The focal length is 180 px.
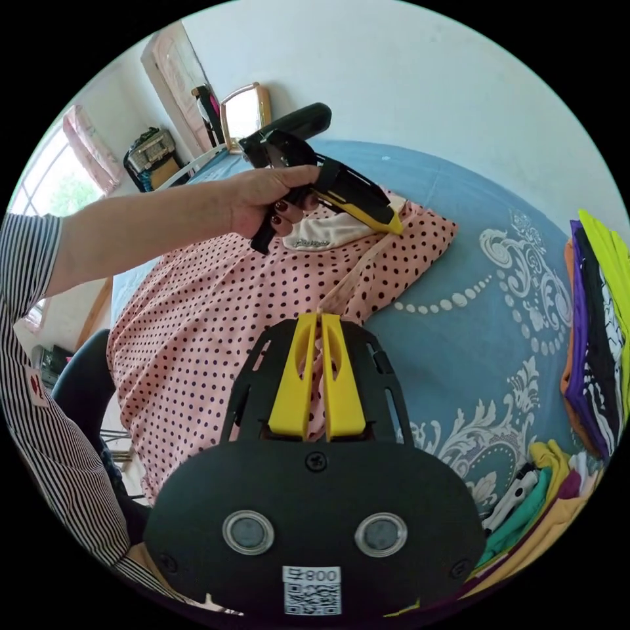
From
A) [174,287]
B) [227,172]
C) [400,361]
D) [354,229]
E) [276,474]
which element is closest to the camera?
[276,474]

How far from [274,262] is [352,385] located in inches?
10.29

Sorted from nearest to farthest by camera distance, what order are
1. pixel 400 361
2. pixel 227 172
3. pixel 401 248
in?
pixel 400 361, pixel 401 248, pixel 227 172

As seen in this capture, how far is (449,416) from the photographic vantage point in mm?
162

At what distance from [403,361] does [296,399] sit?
0.178 meters

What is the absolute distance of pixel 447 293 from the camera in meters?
0.227

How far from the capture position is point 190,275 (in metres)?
0.365

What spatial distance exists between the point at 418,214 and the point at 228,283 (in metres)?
0.357

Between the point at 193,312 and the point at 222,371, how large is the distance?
0.146m

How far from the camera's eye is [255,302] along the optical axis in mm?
277

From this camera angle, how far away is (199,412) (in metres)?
0.221

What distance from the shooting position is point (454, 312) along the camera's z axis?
21.3 centimetres

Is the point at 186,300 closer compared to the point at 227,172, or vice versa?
the point at 186,300

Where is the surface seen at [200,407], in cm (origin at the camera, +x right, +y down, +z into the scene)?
(-17.5, 13.2, 22.4)

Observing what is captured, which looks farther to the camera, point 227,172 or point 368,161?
point 227,172

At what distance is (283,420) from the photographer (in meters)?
0.061

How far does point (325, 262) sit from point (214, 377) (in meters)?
0.240

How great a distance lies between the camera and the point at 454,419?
15.9cm

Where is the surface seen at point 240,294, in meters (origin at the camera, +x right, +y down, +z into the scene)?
(-0.130, -0.043, 0.294)

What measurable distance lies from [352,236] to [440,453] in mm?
337

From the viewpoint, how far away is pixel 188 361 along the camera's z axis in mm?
264

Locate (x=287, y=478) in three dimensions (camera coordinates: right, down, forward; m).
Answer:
(-0.008, 0.044, 0.040)

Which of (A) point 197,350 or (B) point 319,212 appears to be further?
(B) point 319,212
